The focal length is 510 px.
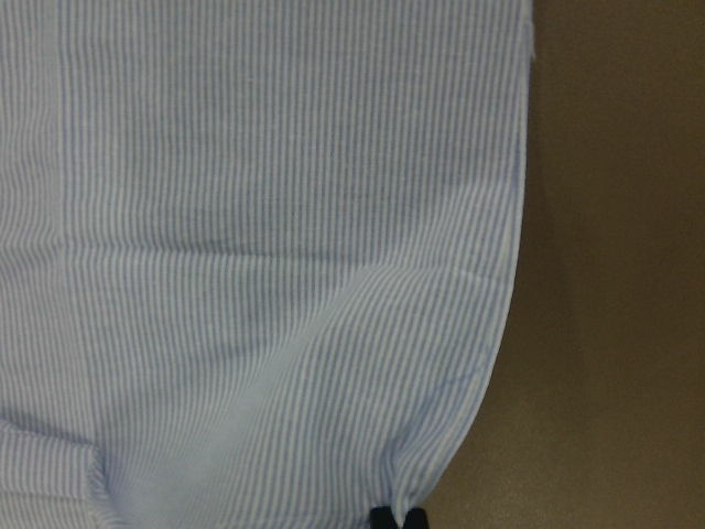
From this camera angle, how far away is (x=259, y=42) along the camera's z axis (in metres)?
0.17

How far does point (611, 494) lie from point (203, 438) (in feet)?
0.50

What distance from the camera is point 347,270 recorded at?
18.0 cm

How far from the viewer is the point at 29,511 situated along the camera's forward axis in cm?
20.2

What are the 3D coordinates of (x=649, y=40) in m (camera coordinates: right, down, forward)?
(0.095, -0.072, 0.163)

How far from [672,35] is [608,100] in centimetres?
2.7

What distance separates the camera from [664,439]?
18.5 centimetres

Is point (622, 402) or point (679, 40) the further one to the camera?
point (622, 402)

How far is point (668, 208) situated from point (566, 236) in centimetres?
3.4

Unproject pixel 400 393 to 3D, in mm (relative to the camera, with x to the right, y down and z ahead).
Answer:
(14, 40, 156)

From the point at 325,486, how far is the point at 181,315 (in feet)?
0.26

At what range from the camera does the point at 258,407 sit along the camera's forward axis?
0.17 metres

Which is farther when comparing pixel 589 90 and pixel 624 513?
pixel 624 513

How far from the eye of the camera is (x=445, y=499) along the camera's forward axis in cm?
19.5

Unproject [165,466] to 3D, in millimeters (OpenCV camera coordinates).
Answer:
(-70, 76, 190)

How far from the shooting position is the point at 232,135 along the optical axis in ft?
0.58

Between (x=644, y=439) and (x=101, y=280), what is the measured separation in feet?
0.68

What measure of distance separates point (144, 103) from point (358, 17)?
0.257ft

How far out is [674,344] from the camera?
0.587ft

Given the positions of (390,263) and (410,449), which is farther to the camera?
(390,263)

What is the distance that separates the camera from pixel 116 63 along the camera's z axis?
173 mm
